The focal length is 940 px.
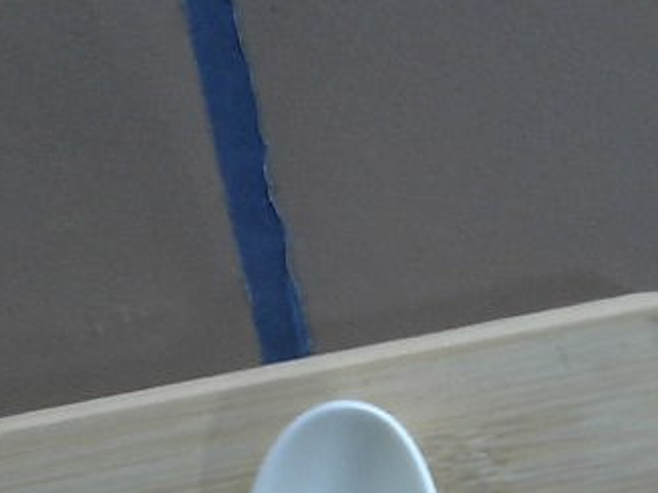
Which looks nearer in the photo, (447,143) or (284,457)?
(284,457)

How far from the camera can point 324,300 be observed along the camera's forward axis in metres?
0.172

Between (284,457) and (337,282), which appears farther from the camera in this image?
(337,282)

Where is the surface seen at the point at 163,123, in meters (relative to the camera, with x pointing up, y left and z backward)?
(0.023, 0.031, -0.174)

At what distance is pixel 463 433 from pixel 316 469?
26 millimetres

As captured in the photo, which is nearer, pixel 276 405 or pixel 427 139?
pixel 276 405

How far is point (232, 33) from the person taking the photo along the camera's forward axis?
0.177m

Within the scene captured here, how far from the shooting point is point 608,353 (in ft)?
0.522

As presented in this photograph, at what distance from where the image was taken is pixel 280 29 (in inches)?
6.99

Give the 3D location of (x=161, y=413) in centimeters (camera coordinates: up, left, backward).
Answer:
(-2.8, 2.8, -15.4)

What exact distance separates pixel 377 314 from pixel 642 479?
0.175ft

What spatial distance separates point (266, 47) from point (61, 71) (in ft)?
0.126

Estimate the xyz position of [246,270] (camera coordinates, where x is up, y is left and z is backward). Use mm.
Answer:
(-4, 15, -172)

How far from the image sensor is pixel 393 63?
0.178 m

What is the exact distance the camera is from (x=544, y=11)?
18.1cm

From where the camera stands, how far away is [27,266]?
170mm

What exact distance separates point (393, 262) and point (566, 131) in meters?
0.041

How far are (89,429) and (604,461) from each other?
86 millimetres

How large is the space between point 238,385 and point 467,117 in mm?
66

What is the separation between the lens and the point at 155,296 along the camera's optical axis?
171 millimetres

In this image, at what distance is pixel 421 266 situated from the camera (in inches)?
6.86
